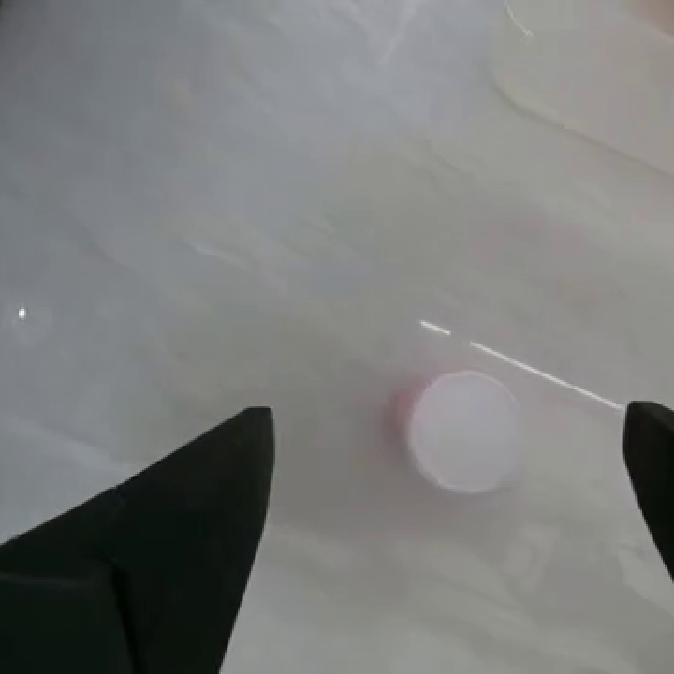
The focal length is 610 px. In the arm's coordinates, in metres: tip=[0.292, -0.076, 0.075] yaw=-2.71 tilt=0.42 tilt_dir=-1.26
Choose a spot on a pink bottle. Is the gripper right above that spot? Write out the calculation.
Pink bottle: pixel (463, 429)
Spot straight below the gripper: (449, 427)
Error right in the picture ≈ 0.003 m
Error up in the picture ≈ -0.001 m
Picture right, in the arm's axes = (cos(yaw), sin(yaw)) = (cos(-2.71), sin(-2.71)) = (-0.908, -0.418)
Picture up, in the arm's axes = (-sin(yaw), cos(yaw)) = (0.418, -0.908)
Move = error right * picture right + error up * picture up = 0.003 * (-0.908, -0.418) + (-0.001) * (0.418, -0.908) = (-0.003, 0.000) m
Goal = tip + move = (0.292, -0.076) + (-0.003, 0.000) = (0.289, -0.076) m
Distance to move = sqrt((-0.003)^2 + 0.000^2) = 0.003 m
Lined up (within 0.02 m)? 0.003 < 0.02, so yes
